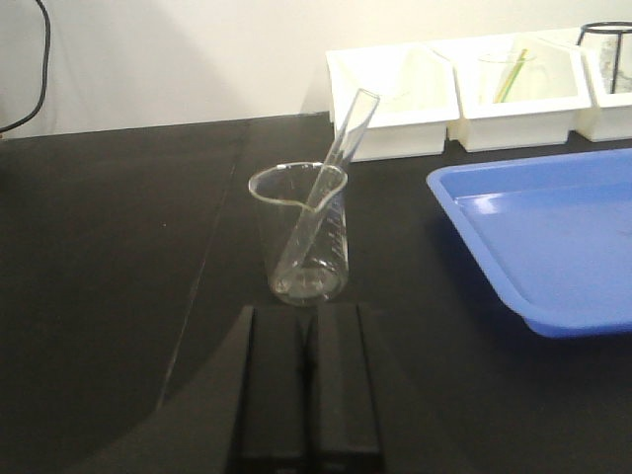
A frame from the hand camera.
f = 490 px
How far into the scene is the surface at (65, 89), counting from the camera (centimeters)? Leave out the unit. 87.7
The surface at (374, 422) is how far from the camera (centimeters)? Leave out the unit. 7.5
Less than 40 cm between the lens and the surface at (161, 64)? No
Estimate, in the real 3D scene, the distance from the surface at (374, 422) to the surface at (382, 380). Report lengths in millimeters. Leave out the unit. 11
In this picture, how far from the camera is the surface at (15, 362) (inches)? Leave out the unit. 14.4
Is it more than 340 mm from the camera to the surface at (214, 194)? Yes
